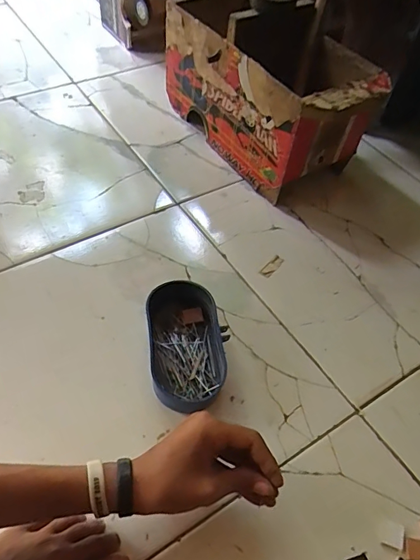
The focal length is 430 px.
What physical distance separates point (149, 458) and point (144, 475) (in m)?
0.016

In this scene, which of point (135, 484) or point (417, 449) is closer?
point (135, 484)

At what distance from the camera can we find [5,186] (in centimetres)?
66.7

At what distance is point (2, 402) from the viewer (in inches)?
18.65

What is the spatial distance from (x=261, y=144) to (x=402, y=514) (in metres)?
0.516

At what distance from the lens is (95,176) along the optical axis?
2.291 feet

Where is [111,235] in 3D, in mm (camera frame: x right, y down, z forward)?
(-142, -65, 625)

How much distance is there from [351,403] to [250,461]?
17.0cm

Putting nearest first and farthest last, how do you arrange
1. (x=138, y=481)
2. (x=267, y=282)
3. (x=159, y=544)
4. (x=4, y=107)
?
(x=138, y=481) → (x=159, y=544) → (x=267, y=282) → (x=4, y=107)

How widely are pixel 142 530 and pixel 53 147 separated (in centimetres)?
60.3

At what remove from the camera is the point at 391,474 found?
45.1 centimetres

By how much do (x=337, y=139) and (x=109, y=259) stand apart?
38.3 cm

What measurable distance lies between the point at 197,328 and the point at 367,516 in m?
0.269

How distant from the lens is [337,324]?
0.566 meters

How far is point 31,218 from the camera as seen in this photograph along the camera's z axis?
635 mm

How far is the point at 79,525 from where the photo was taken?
37.9 cm

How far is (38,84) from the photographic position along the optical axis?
2.810ft

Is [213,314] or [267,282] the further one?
[267,282]

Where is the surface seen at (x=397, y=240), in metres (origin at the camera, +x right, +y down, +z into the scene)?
(0.288, -0.060, 0.673)

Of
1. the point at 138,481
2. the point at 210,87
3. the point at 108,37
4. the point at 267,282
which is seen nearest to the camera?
the point at 138,481

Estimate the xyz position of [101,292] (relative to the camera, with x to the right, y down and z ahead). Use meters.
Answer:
(-0.142, 0.016, 0.560)

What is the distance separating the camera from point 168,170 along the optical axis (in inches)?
28.97
